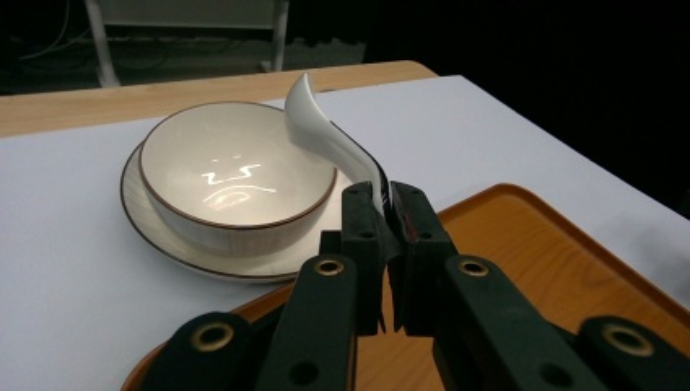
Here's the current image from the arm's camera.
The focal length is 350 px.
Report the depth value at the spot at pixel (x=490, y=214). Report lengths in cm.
Around 34.1cm.

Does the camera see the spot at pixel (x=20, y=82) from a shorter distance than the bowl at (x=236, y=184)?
no

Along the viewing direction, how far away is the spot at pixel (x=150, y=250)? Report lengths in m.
About 0.234m.

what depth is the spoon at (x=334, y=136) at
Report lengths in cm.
The camera is 14.3cm from the spoon at (x=334, y=136).

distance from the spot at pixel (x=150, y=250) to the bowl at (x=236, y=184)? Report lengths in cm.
Around 7.2cm, point to point.

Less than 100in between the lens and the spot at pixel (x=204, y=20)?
yes

